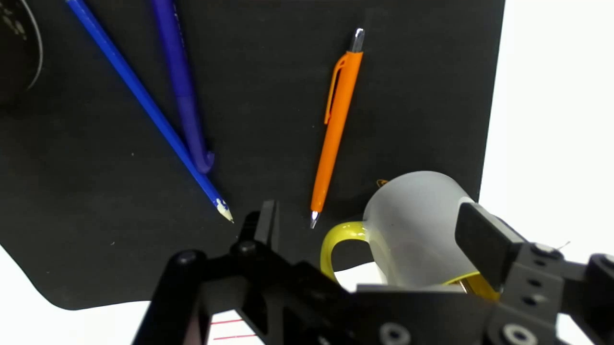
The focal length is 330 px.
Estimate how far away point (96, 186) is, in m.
0.229
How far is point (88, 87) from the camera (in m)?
0.196
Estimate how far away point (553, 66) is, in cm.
20.9
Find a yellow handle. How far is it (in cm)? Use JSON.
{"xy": [348, 230], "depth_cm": 25.5}
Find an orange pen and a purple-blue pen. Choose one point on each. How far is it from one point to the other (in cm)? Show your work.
Orange pen: at (348, 63), depth ≈ 19.1 cm
Purple-blue pen: at (184, 92), depth ≈ 19.0 cm
Offset in the image plane ≈ 9.7 cm
Depth offset = 19.1 - 19.0 = 0.1 cm
Straight-line distance = √(offset in the image plane² + depth offset²) = √(9.7² + 0.1²) = 9.7 cm
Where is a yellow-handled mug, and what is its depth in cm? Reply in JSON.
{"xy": [406, 228], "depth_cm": 21.2}
